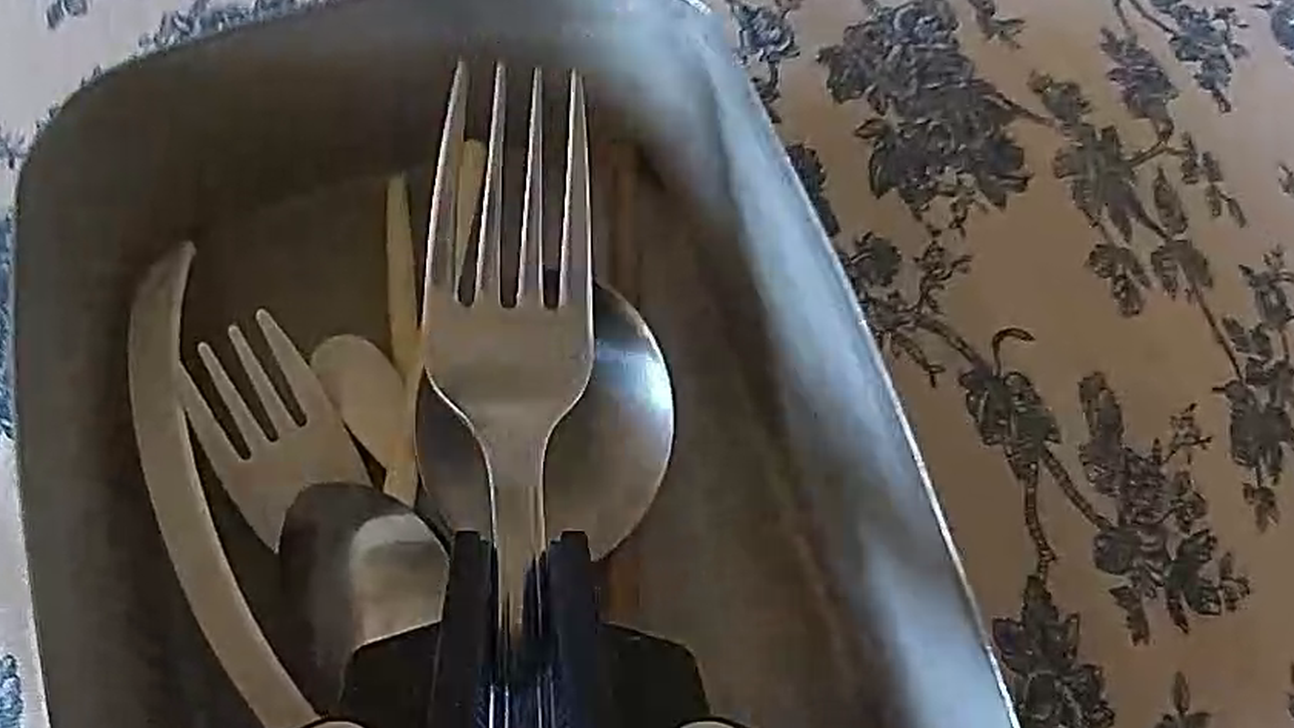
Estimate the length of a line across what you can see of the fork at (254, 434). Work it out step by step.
True span ≈ 2.4 cm
Opposite edges: (207, 462), (325, 394)
Span in pixels = √((325 - 207)² + (462 - 394)²) = 136 px
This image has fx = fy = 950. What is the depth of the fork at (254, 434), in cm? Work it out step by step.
Distance = focal length · true span / span in pixels = 950 · 2.4 / 136 = 16.8 cm
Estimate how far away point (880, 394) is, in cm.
12.8
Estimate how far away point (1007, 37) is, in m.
0.23
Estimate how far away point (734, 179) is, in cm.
16.5
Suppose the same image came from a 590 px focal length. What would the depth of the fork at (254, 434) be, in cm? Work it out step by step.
Distance = focal length · true span / span in pixels = 590 · 2.4 / 136 = 10.4 cm
